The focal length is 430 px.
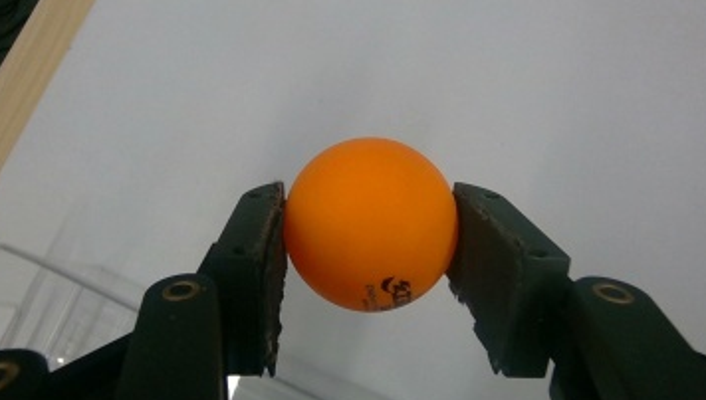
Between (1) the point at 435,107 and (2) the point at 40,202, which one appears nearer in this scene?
(1) the point at 435,107

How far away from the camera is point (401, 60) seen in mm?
304

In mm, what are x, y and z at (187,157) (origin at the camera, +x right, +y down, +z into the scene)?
(-124, -32, 315)

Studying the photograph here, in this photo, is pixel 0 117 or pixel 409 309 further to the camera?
pixel 0 117

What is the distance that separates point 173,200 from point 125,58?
0.479 feet

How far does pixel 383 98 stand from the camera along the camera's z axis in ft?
0.978

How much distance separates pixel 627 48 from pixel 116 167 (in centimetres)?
36.9

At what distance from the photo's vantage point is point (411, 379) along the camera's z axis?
24.7 centimetres

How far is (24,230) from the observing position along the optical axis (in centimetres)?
32.5

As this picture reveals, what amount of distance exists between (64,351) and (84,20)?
0.290 metres

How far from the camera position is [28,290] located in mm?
309

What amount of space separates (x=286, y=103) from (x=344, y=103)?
4.3 cm

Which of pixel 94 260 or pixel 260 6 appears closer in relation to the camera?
pixel 94 260

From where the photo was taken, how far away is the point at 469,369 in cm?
24.4

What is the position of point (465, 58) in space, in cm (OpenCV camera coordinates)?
(7.6, -9.7, 29.5)

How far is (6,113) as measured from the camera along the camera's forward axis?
0.385 meters

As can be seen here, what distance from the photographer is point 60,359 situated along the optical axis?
28.7cm
